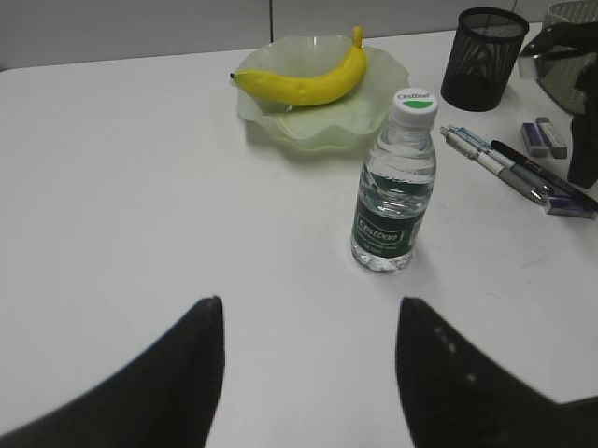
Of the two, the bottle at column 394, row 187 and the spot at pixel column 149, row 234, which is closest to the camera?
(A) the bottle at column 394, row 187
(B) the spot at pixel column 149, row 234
A
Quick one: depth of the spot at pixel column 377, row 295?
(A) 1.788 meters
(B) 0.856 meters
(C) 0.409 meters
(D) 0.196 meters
C
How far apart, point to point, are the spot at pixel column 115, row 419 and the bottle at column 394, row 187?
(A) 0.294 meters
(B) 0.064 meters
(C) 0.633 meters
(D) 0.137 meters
A
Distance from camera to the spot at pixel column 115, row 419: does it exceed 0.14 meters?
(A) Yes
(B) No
B
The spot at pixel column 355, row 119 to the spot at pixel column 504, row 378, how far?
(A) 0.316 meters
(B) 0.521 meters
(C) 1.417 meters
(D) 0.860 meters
B
